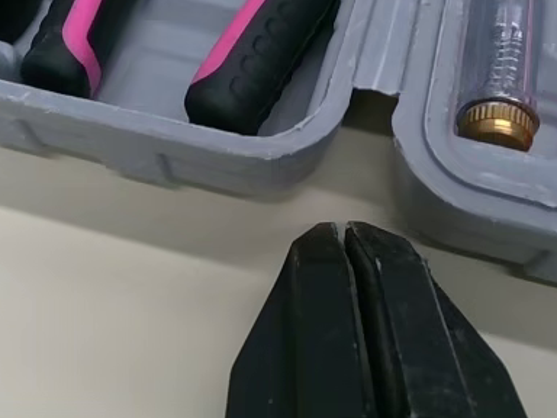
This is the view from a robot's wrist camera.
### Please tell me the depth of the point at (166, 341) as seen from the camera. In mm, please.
Its depth is about 94 mm.

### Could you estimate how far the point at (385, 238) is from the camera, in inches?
Somewhere near 3.4 in.

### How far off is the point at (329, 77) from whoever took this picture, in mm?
The depth is 94 mm.

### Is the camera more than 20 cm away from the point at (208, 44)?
no

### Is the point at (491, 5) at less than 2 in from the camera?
no

